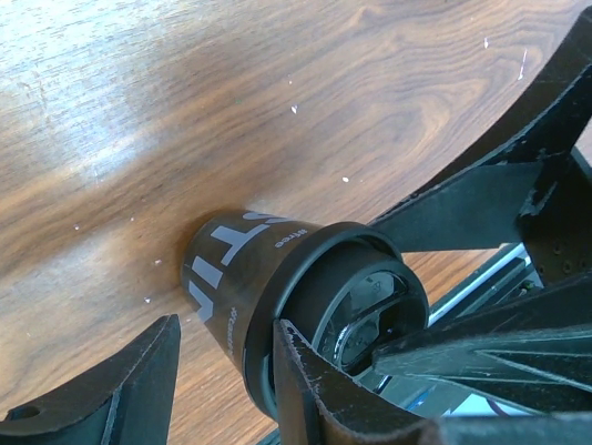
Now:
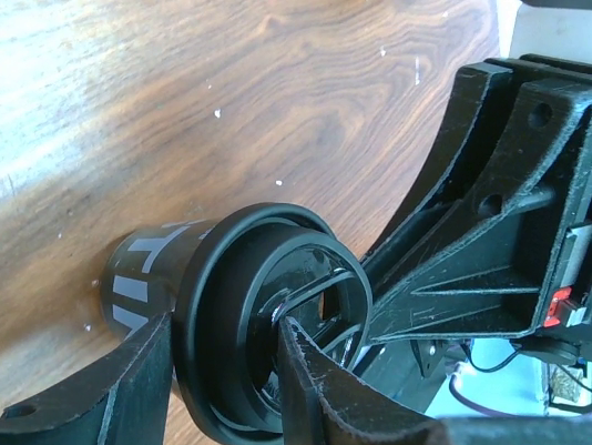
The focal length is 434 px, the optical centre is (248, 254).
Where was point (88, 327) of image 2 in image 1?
[147, 300]
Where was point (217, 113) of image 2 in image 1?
[294, 109]
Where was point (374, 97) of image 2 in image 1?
[465, 93]
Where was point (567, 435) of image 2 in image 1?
on the gripper
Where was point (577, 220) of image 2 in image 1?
out of view
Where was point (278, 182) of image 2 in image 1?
[345, 179]
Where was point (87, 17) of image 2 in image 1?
[179, 13]
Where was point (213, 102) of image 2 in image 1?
[291, 98]
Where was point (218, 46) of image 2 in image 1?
[305, 40]
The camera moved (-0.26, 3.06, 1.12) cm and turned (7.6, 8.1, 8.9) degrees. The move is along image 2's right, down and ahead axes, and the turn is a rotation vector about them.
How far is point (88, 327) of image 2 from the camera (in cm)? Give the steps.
Same point in image 1: (147, 300)
Lens distortion: small
Without the rotation = (147, 300) rotated by (-7.6, -8.1, -8.9) degrees = (90, 384)
Parallax in y = 384 - 327 = 57 px
Pixels from centre = 384 - 254 = 130 px
Depth = (focal length * move down - pixels from centre * move ahead) / parallax = (434 * 3.06 - 130 * 1.12) / 57 = (1328.04 - 145.6) / 57 = 1182.44 / 57 = 20.7 cm
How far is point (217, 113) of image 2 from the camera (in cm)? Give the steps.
Same point in image 1: (294, 109)
Lens distortion: small
Without the rotation = (294, 109) rotated by (-7.6, -8.1, -8.9) degrees = (214, 170)
Parallax in y = 170 - 113 = 57 px
Pixels from centre = 170 - 254 = -84 px
Depth = (focal length * move down - pixels from centre * move ahead) / parallax = (434 * 3.06 - (-84) * 1.12) / 57 = (1328.04 - (-94.08)) / 57 = 1422.12 / 57 = 24.9 cm
